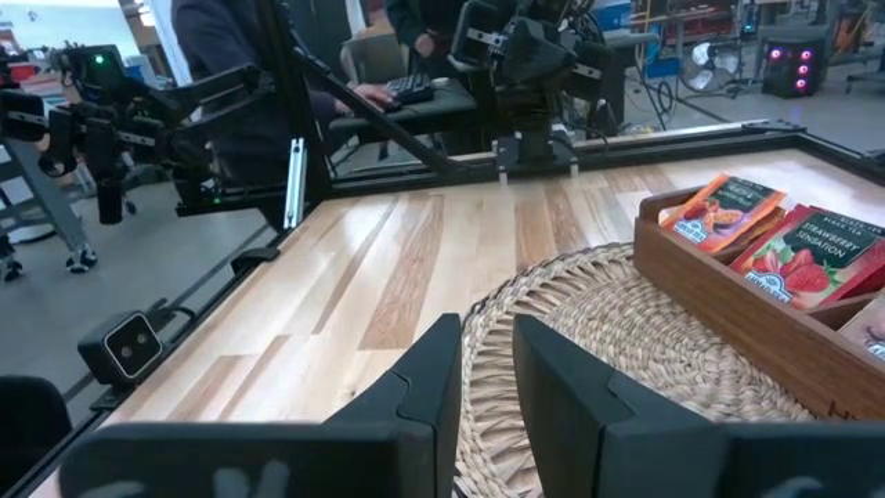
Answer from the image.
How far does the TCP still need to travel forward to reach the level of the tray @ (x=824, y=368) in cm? 10.4 centimetres more.
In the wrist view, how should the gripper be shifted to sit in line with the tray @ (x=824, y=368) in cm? That's 19.2 centimetres right and 8.6 centimetres down.
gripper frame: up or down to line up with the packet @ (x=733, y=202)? Move down.
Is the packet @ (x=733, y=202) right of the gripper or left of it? My answer: right.
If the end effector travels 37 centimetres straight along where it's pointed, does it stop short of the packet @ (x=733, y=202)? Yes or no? No.
